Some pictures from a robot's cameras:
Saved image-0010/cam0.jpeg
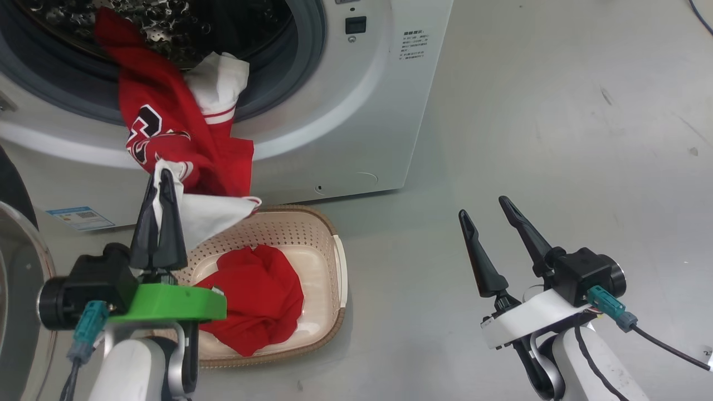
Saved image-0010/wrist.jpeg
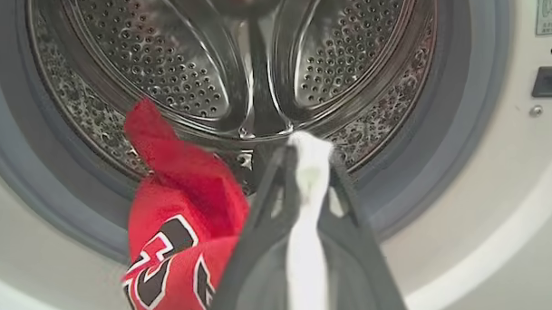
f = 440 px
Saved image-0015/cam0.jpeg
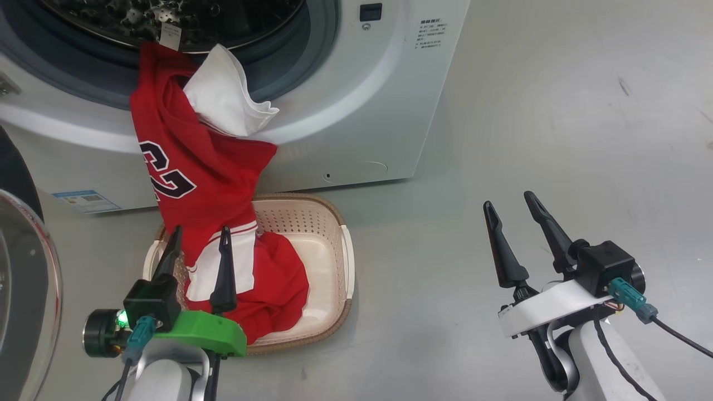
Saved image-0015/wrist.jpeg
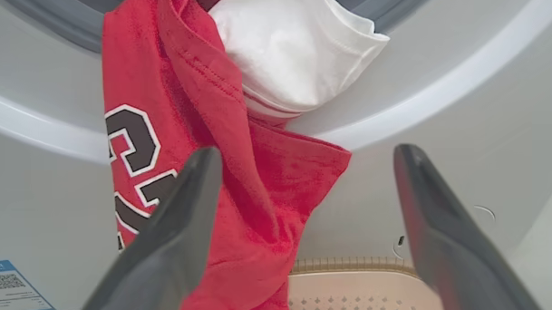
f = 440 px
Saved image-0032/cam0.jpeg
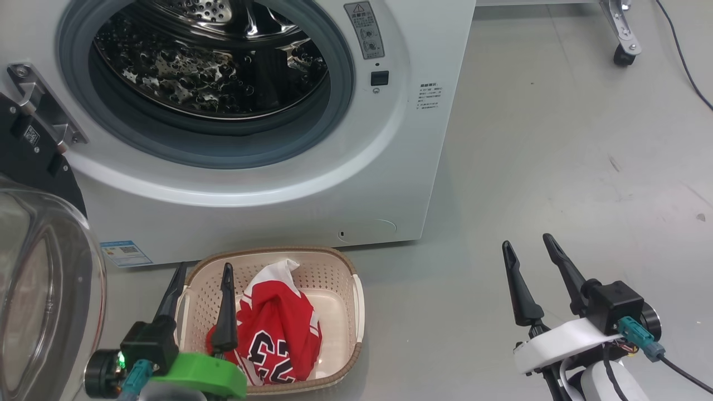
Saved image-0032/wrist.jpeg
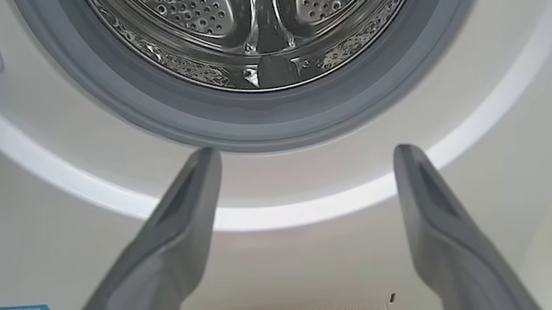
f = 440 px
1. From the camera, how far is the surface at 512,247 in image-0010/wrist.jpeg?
About 11.7 in.
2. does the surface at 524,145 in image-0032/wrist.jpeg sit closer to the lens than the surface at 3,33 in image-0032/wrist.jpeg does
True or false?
False.
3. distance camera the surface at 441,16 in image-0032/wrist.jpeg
I'd say 11.4 in.
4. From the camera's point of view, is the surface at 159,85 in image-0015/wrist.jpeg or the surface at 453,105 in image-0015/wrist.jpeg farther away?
The surface at 453,105 in image-0015/wrist.jpeg is farther.
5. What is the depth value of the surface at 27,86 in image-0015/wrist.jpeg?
Roughly 10.4 in from the viewpoint.
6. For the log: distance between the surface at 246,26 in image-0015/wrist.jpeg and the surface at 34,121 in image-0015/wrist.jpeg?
Somewhere around 6.4 in.
